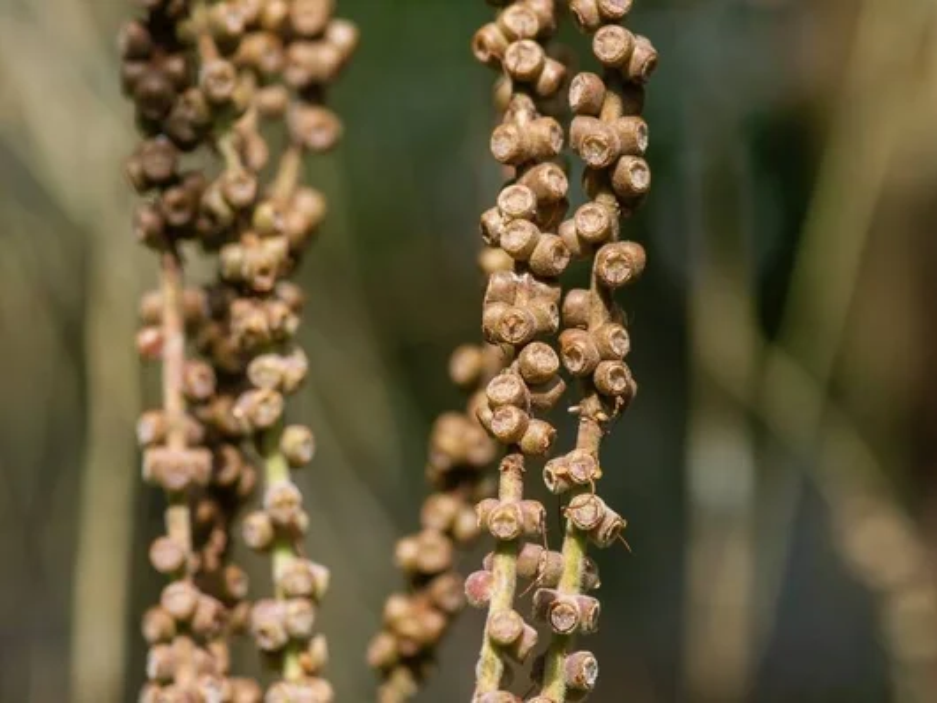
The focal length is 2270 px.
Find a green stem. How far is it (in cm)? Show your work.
Position in the image: (280, 543)
Edges: (273, 426), (292, 680)
Size in pixels = √((292 - 273)² + (680 - 426)²) = 255 px
Physical size ≈ 2.5 cm
Distance from the camera = focal length × physical size / size in pixels = 2270 × 2.5 / 255 = 22.3 cm
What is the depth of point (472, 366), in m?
0.23
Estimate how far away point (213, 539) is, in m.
0.23
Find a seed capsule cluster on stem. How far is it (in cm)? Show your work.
Position in the image: (439, 532)
Edges: (396, 702), (502, 260)
Size in pixels = √((502 - 396)² + (702 - 260)²) = 455 px
Physical size ≈ 4.7 cm
Distance from the camera = focal length × physical size / size in pixels = 2270 × 4.7 / 455 = 23.4 cm
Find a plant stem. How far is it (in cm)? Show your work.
Position in the image: (584, 442)
Edges: (557, 702), (616, 82)
Size in pixels = √((616 - 557)² + (702 - 82)²) = 623 px
Physical size ≈ 5.3 cm
Distance from the camera = focal length × physical size / size in pixels = 2270 × 5.3 / 623 = 19.3 cm
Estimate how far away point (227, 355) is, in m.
0.22
